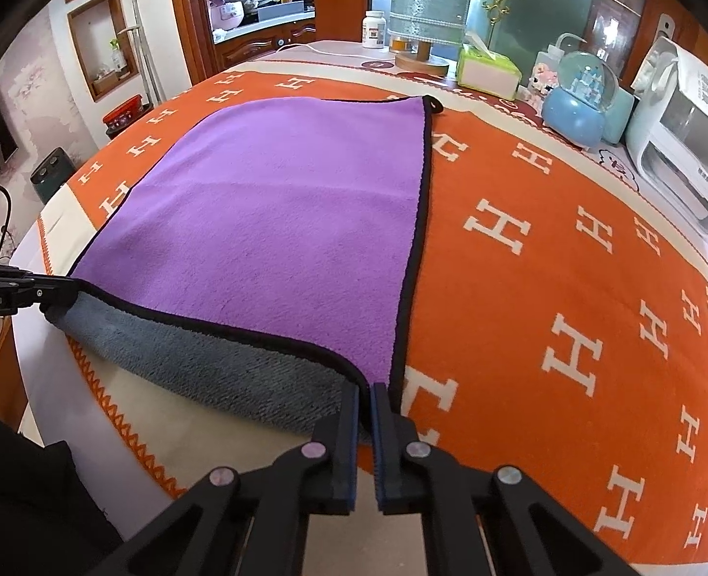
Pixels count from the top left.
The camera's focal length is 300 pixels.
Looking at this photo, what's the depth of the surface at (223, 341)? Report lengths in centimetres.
roughly 13.8 centimetres
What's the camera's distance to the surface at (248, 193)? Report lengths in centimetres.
roughly 21.4 centimetres
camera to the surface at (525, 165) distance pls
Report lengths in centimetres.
roughly 25.4 centimetres
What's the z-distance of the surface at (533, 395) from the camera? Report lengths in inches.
roughly 5.4 inches
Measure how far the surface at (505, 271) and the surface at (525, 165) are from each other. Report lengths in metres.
roughly 0.160 metres
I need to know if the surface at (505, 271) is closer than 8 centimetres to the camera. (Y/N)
N
